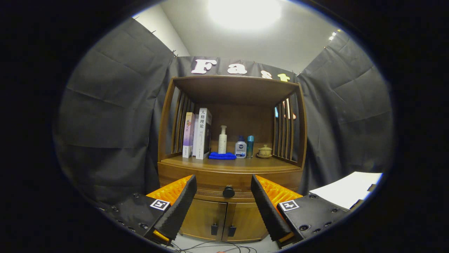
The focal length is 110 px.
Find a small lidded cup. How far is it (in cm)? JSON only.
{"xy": [265, 151], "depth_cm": 60.3}
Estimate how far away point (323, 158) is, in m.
0.795
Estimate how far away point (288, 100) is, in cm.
53.0
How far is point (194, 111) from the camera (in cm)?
72.5
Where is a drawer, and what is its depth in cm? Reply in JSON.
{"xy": [214, 179], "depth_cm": 34.5}
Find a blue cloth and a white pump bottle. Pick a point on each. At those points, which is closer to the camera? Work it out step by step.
Blue cloth: at (222, 156), depth ≈ 54.4 cm
White pump bottle: at (223, 140), depth ≈ 61.4 cm
Depths: 54.4 < 61.4
Answer: blue cloth
